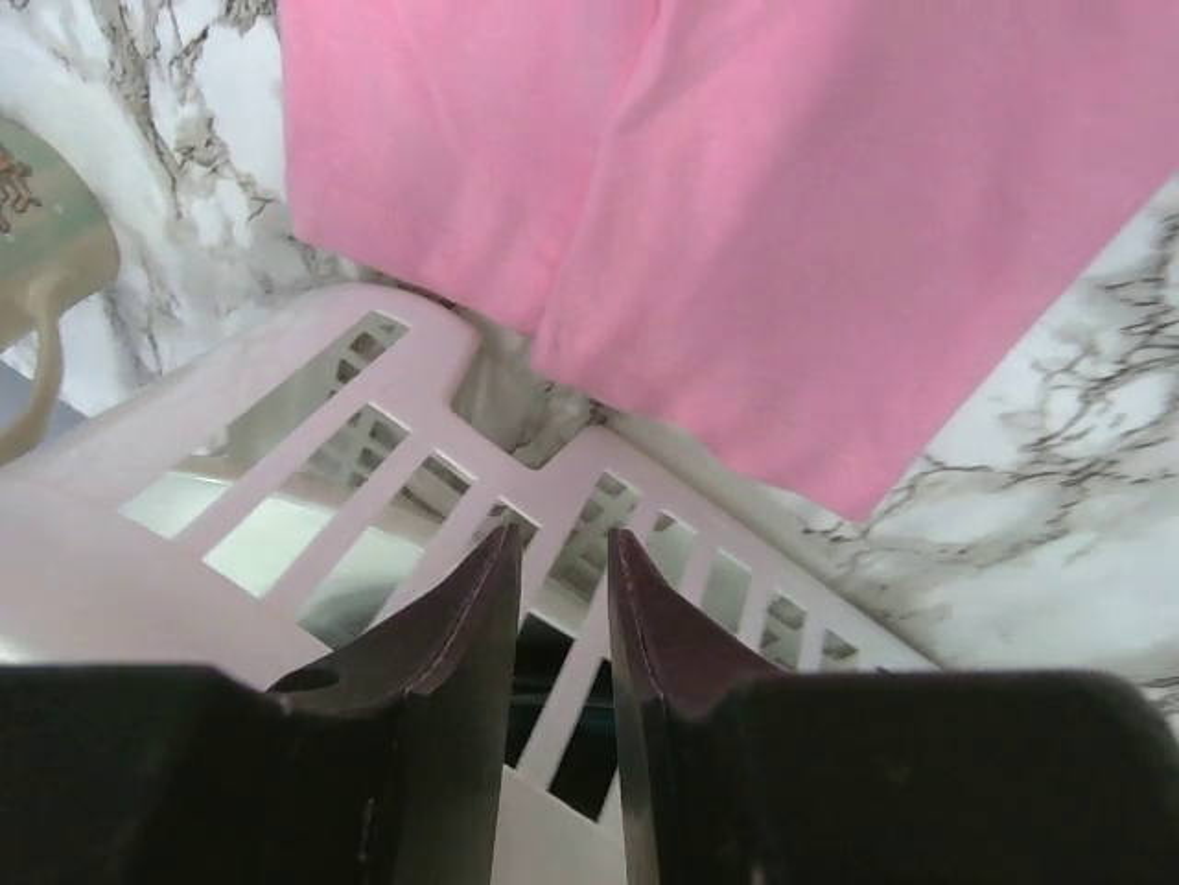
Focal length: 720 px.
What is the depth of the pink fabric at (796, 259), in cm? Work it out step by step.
Real span ≈ 20.6 cm
Edge pixels: (356, 259), (1089, 259)
Apparent span = 1089 − 356 = 733 px
Depth = focal length × real span / apparent span = 720 × 20.6 / 733 = 20.2 cm
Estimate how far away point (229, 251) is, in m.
0.282
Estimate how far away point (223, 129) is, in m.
0.244
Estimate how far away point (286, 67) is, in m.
0.210
